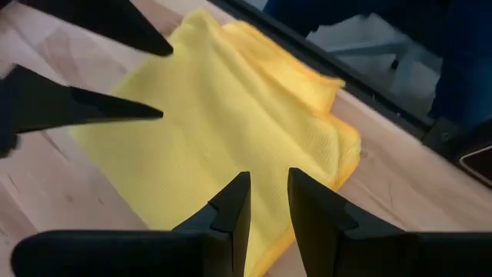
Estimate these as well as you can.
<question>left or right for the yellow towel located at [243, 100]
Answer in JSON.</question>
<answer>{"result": "left"}</answer>
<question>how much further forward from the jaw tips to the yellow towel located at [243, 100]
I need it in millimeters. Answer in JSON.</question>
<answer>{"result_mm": 64}</answer>
